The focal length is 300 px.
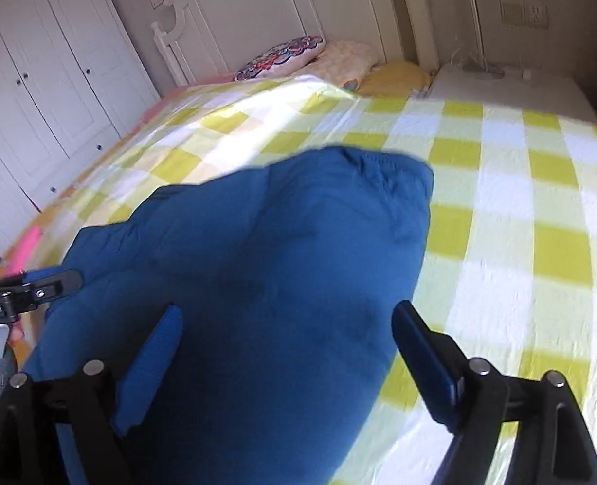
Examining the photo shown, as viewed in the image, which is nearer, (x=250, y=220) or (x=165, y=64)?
(x=250, y=220)

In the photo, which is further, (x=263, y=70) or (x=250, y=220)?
(x=263, y=70)

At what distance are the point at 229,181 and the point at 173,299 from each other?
0.309ft

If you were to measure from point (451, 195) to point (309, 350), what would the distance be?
0.666 feet

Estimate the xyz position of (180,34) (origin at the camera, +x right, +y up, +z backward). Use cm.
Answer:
(-66.0, 117.2, -130.5)

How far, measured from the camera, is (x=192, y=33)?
1262mm

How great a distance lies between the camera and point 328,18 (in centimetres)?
91.6

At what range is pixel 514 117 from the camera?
0.934 ft

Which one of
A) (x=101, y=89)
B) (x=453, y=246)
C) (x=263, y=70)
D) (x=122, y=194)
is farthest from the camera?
(x=101, y=89)

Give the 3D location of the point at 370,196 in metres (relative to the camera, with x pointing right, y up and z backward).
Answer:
(0.042, 0.027, -0.172)

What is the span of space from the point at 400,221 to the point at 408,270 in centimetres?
3.1

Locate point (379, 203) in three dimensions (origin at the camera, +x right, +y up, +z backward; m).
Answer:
(0.047, 0.022, -0.170)

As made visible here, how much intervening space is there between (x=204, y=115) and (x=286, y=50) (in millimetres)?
628

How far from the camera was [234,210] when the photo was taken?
18.2 cm

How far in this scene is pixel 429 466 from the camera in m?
0.12

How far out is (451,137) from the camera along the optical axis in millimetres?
299

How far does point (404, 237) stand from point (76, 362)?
197 millimetres

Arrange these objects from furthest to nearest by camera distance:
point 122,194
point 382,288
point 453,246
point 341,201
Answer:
point 122,194, point 453,246, point 341,201, point 382,288

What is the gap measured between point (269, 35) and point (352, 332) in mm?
1373

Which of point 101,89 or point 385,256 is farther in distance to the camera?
point 101,89

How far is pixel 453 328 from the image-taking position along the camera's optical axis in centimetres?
16.7

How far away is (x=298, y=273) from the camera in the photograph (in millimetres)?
136

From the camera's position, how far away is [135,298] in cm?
14.7
